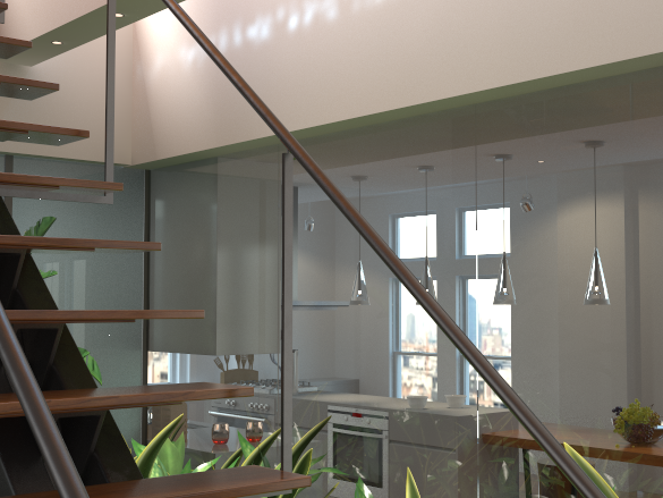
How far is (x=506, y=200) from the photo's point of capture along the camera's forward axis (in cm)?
354

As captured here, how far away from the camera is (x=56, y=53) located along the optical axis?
475cm

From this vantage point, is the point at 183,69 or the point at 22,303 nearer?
the point at 22,303

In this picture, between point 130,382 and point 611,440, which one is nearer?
point 611,440

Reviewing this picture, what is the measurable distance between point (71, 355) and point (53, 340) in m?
0.09

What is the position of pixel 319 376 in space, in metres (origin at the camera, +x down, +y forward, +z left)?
(0.54, 4.31, 0.05)

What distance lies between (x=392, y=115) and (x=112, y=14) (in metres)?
1.41

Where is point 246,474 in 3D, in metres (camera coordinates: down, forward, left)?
(0.46, 2.04, 0.17)

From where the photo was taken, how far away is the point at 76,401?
1.91m

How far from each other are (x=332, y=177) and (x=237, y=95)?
0.67 meters

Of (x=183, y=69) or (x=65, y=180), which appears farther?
(x=183, y=69)

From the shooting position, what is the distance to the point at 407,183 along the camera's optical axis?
155 inches

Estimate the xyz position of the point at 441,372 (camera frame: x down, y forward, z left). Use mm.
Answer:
(462, 3750, -412)

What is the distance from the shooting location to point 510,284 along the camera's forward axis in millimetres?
3508

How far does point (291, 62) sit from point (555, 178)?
1.42m

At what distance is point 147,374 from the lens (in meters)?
5.41

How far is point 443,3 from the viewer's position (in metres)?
3.61

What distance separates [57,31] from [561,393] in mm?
2619

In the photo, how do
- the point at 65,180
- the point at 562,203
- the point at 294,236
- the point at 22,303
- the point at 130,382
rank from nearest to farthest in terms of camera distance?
the point at 22,303 < the point at 65,180 < the point at 562,203 < the point at 294,236 < the point at 130,382

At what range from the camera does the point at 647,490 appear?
120 inches

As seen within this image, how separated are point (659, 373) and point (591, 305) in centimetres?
32

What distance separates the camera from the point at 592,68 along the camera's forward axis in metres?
3.12

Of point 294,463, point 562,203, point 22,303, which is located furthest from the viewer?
point 294,463
